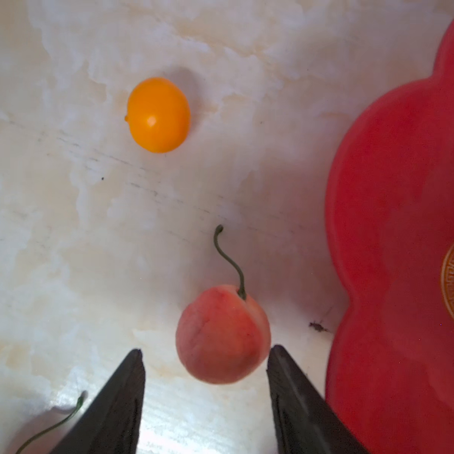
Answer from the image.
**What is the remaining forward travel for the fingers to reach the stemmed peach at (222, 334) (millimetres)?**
8

